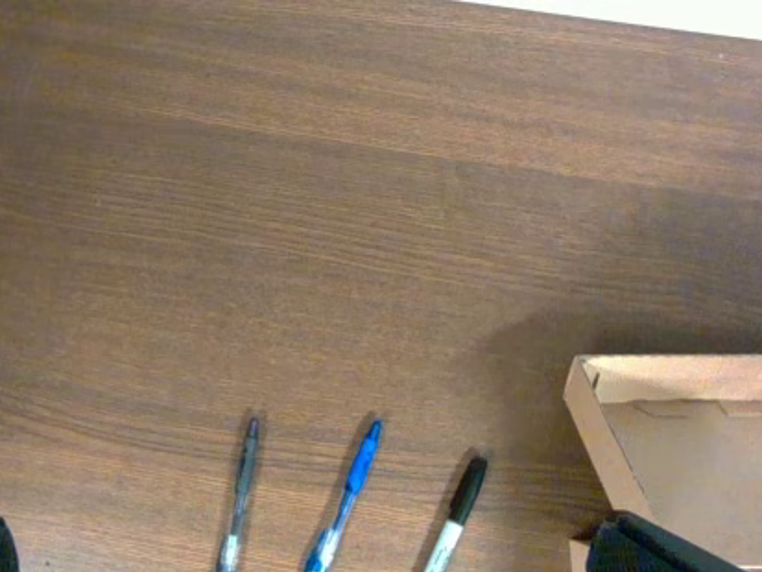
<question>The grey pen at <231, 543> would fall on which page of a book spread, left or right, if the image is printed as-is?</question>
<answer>left</answer>
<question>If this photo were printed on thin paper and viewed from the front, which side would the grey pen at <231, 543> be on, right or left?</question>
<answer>left</answer>
